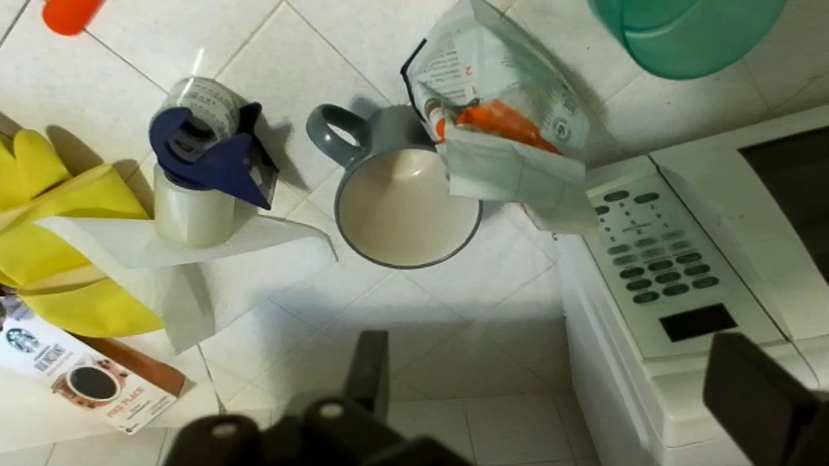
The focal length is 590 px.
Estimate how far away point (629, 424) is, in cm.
39.8
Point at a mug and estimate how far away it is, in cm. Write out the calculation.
Position in the image: (406, 224)
Edges: (326, 104), (442, 261)
Size in pixels = √((442 − 326)² + (261 − 104)²) = 195 px
True size ≈ 13.2 cm
Distance from the camera = focal length × true size ÷ size in pixels = 590 × 13.2 ÷ 195 = 39.9 cm
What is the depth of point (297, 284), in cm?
55.2
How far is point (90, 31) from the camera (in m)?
0.390
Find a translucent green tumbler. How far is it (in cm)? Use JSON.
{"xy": [686, 37], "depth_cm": 33.0}
